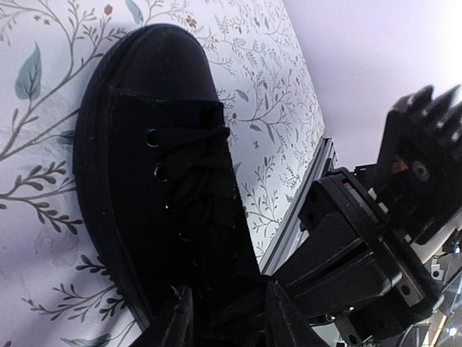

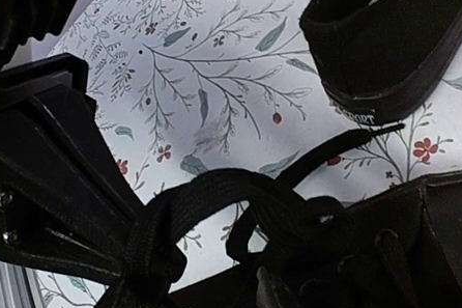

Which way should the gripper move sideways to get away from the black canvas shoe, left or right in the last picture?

Left

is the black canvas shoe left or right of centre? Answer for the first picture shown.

Left

